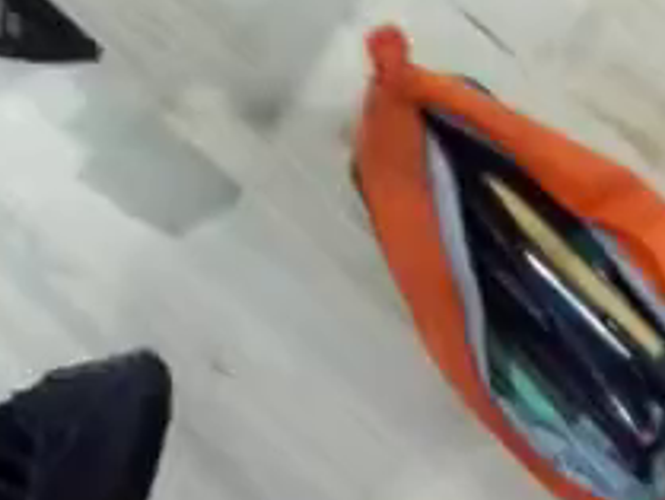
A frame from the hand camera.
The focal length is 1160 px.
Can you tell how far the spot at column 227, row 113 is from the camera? Roughly 595 millimetres
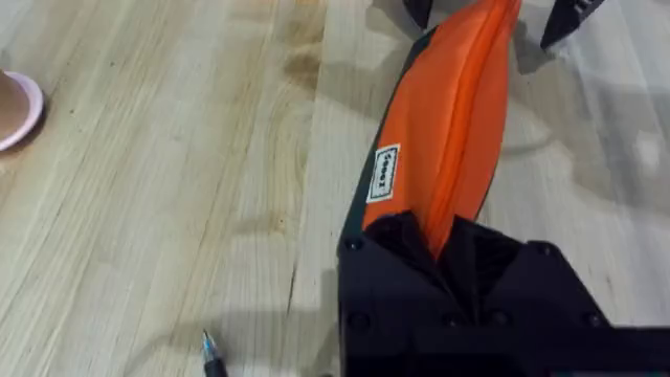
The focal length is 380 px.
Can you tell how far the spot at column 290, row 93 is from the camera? Roughly 316 millimetres
